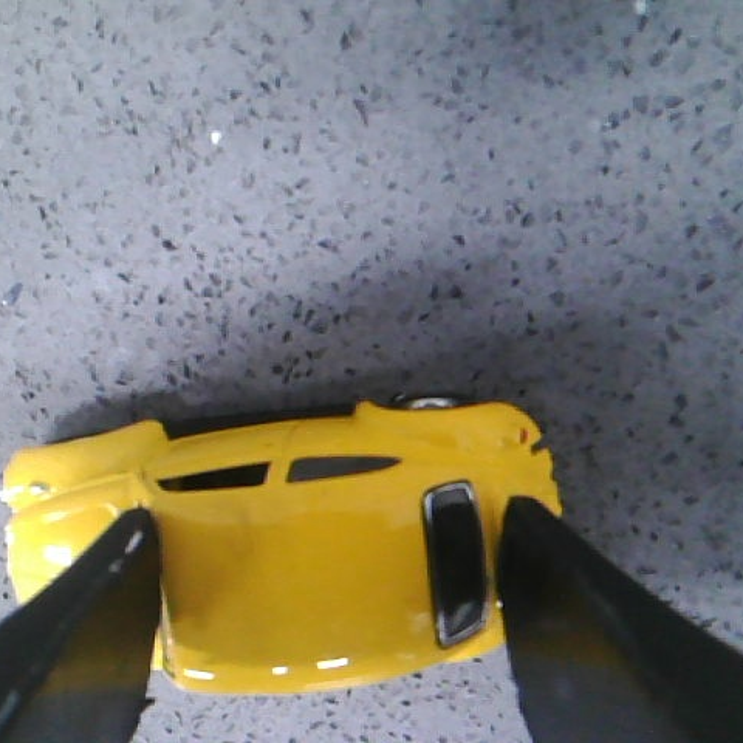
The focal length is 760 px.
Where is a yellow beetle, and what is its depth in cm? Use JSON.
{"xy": [328, 540], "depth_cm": 11.9}
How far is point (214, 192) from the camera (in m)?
0.151
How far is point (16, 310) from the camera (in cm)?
15.9
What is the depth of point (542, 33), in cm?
14.1
